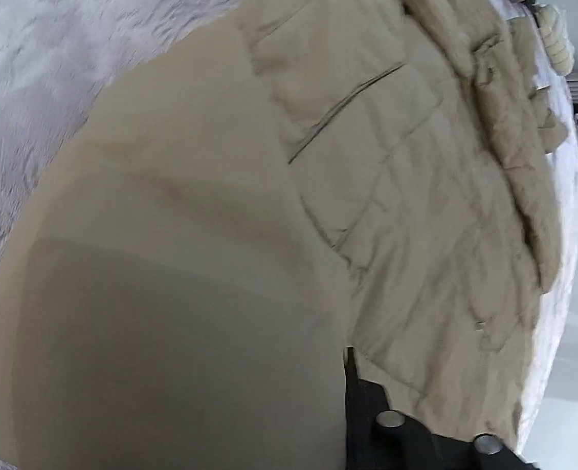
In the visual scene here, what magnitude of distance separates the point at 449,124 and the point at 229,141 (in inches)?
6.88

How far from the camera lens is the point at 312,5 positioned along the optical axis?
118mm

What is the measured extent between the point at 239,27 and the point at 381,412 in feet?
0.447

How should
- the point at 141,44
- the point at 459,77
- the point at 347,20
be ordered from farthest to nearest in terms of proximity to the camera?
1. the point at 459,77
2. the point at 347,20
3. the point at 141,44

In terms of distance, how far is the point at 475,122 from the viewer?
9.30 inches

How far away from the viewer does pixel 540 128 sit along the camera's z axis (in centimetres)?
34.6

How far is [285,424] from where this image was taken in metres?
0.068

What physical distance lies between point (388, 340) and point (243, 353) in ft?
0.296

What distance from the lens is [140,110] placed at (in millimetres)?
76

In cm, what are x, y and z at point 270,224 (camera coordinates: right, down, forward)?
(-0.5, -0.3, 8.7)

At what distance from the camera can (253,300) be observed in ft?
0.253

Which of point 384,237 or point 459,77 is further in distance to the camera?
point 459,77

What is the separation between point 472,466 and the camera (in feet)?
0.178

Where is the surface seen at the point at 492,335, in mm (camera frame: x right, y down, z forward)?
(186, 88, 235)

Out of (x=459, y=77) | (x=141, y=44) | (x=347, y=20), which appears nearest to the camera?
(x=141, y=44)

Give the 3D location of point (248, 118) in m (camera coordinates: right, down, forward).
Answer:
(-0.013, -0.035, 0.089)

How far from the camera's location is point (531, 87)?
1.044 ft

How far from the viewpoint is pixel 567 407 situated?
82.6 cm

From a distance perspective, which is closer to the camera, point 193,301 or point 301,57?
point 193,301

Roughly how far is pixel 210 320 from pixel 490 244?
0.232m

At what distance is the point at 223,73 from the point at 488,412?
337 mm

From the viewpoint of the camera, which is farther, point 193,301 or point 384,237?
point 384,237

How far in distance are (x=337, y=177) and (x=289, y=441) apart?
94 mm
